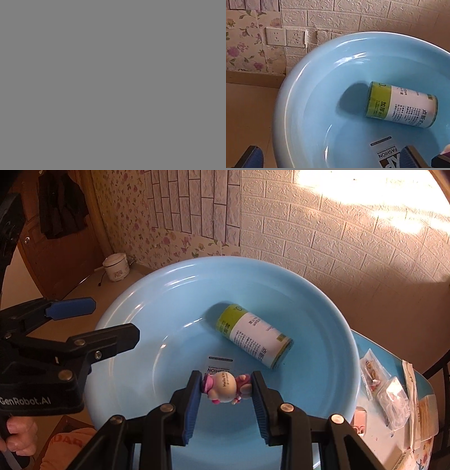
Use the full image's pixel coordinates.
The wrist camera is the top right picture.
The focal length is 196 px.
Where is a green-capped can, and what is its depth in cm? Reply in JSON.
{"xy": [402, 109], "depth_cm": 23.1}
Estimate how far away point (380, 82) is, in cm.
26.8
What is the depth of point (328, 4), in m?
0.651
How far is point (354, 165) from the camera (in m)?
0.218
